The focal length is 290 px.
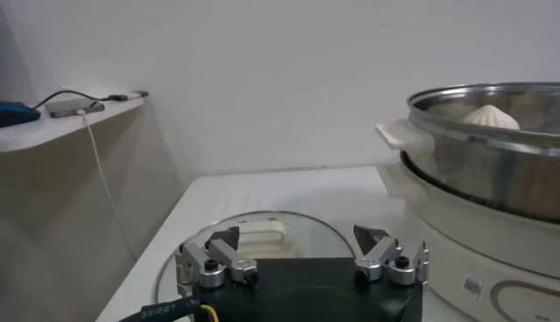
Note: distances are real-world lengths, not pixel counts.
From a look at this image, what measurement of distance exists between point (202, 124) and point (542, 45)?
30.57 inches

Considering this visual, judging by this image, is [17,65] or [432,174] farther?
[17,65]

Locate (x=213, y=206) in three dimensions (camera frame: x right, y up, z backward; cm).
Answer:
(-13.8, -8.6, -60.3)

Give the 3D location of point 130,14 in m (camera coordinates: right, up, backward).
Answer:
(-0.326, 0.330, -0.625)

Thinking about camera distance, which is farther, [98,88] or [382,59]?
[98,88]

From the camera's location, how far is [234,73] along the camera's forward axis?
2.172 feet

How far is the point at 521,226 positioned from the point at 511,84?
29.4 centimetres

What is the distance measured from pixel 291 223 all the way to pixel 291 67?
0.351 metres

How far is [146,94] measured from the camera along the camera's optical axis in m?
0.682

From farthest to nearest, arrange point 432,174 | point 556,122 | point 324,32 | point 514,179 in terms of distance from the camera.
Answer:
point 324,32 > point 556,122 > point 432,174 > point 514,179

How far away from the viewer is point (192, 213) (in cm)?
58.5

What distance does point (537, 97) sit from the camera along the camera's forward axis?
41.9 centimetres

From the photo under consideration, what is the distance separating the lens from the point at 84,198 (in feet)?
2.635

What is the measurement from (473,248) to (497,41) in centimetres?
54.9

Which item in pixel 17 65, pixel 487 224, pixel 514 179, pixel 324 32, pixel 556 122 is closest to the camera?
pixel 514 179

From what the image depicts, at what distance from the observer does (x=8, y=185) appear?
79.7cm

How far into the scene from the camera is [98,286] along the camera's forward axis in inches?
36.51

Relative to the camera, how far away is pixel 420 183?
0.323m

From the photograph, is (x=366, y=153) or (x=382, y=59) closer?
(x=382, y=59)

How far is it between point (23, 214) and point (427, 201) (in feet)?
3.443

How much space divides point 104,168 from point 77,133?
0.108 meters

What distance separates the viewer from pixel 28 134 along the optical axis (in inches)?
15.48

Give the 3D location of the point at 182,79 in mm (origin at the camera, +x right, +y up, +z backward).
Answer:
(-228, 202, -672)
